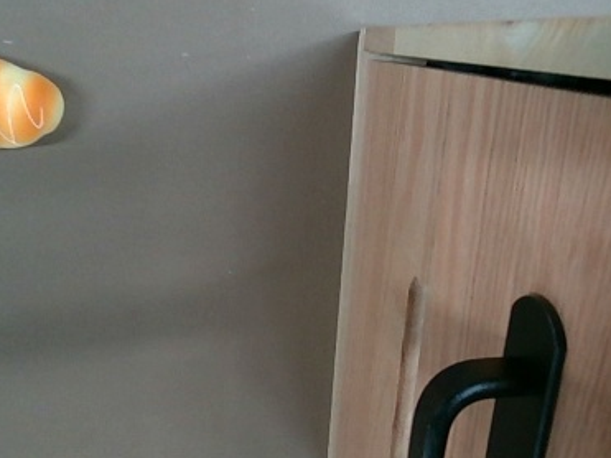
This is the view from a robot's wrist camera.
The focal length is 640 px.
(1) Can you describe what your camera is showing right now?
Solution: A wooden piece with a black handle sits on a plain grey surface, with an orange and cream bread-like item partly in view at the left edge.
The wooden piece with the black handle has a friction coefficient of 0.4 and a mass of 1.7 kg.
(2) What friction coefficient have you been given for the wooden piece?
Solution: Its friction coefficient is 0.4.
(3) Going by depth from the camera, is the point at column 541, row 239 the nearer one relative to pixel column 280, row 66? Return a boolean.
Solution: True
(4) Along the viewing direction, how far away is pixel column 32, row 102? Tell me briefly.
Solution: Estimated at 36.5 cm.
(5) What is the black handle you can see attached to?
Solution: The wooden panel
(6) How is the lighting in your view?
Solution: Rather dim, with soft shadows
